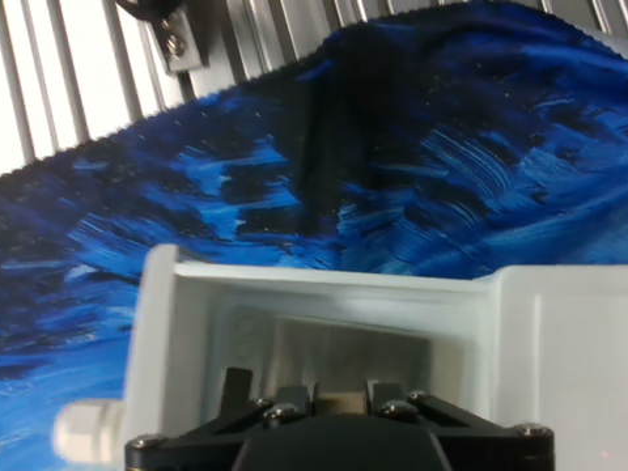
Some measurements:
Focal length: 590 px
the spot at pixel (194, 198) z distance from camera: 477 mm
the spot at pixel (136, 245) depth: 471 mm
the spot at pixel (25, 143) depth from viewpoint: 499 mm
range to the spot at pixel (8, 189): 488 mm
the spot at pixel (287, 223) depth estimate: 469 mm
